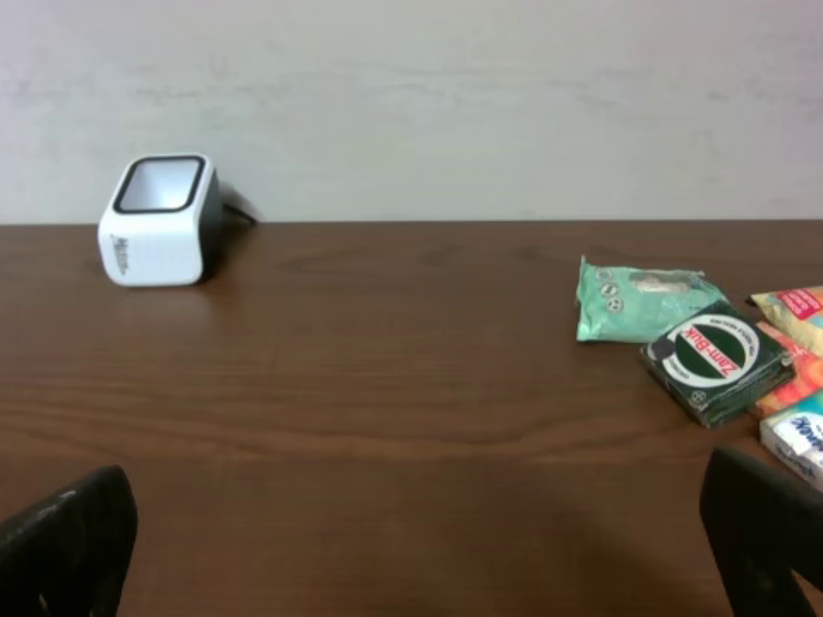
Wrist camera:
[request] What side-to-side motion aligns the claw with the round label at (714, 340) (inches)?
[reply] Right by 7.7 in.
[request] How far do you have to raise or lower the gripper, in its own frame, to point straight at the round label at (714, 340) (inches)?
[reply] Down by 3.8 in.
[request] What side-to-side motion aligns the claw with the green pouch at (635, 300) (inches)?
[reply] Right by 6.6 in.
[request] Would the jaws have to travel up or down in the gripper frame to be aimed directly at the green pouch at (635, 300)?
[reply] Down.
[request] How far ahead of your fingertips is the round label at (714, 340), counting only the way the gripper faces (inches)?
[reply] Roughly 9.7 in.
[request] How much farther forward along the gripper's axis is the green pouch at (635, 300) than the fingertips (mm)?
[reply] Roughly 304 mm.
